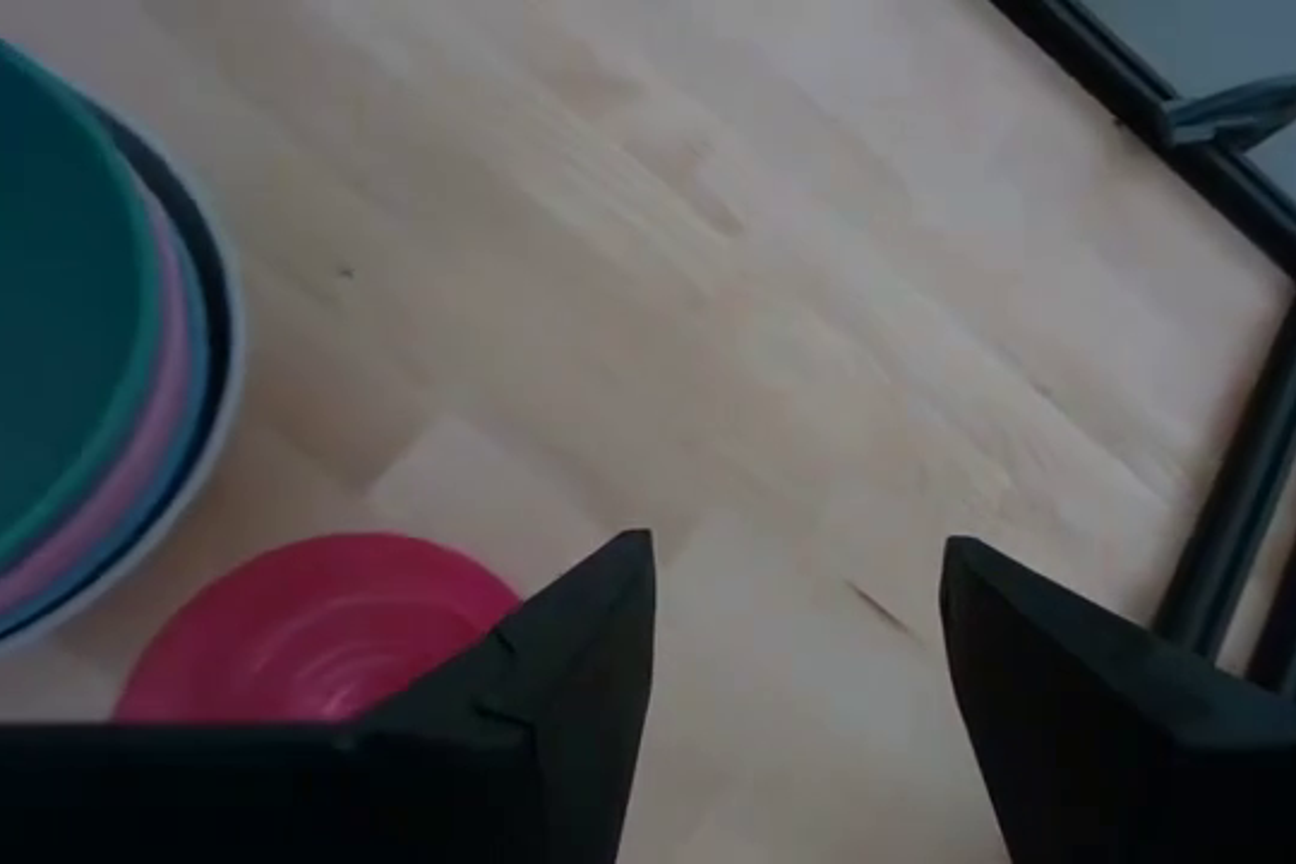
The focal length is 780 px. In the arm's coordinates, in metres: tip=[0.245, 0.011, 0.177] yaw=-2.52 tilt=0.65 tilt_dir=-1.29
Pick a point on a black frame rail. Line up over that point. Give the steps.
Black frame rail: pixel (1198, 130)
Going straight down, the gripper lands at: (622, 607)
Error right in the picture ≈ 0.295 m
Error up in the picture ≈ 0.251 m
Picture right, in the arm's axes = (cos(yaw), sin(yaw)) = (cos(-2.52), sin(-2.52)) = (-0.813, -0.582)
Picture up, in the arm's axes = (-sin(yaw), cos(yaw)) = (0.582, -0.813)
Move = error right * picture right + error up * picture up = 0.295 * (-0.813, -0.582) + 0.251 * (0.582, -0.813) = (-0.094, -0.376) m
New position = tip + move = (0.245, 0.011) + (-0.094, -0.376) = (0.151, -0.365) m
Length of the move = sqrt((-0.094)^2 + (-0.376)^2) = 0.388 m
Lined up before the move (within 0.02 m)? 0.388 >= 0.02, so no
